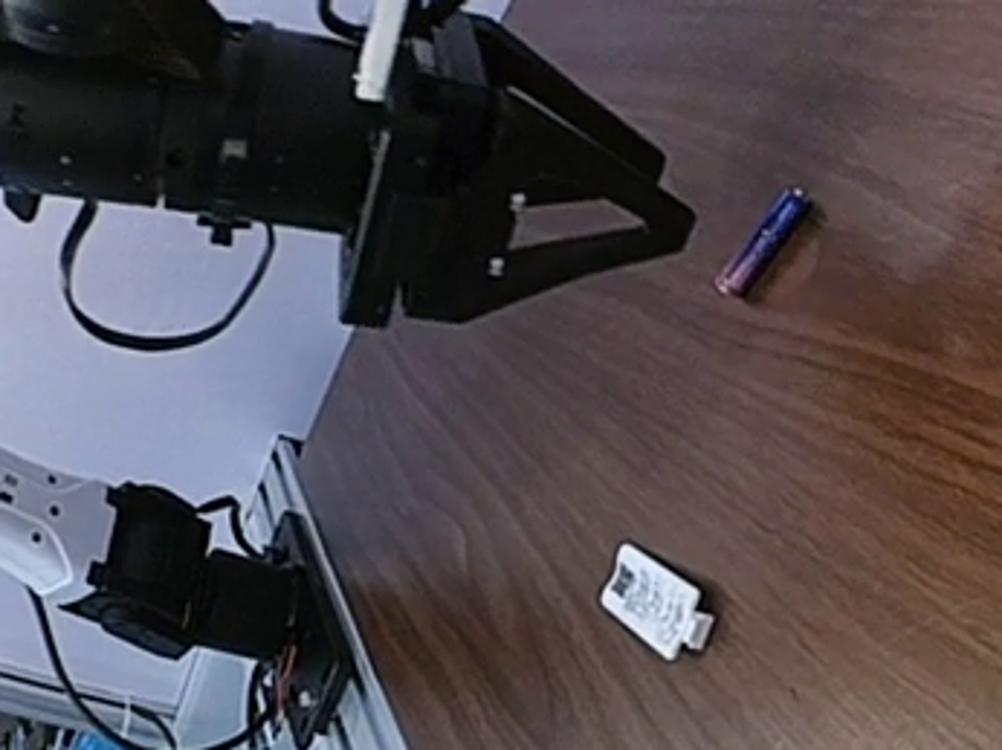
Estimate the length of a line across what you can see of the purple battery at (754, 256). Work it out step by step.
Real size ≈ 4.3 cm
Edge pixels: (726, 293), (803, 195)
Size in the image = √((803 - 726)² + (293 - 195)²) = 125 px
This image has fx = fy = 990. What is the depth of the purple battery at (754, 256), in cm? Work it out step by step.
Distance = focal length × real size / size in the image = 990 × 4.3 / 125 = 34.1 cm
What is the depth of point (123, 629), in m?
0.510
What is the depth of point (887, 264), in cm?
28.5
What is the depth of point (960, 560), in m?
0.232
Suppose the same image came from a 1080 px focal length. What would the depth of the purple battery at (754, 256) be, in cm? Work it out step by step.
Distance = focal length × real size / size in the image = 1080 × 4.3 / 125 = 37.2 cm
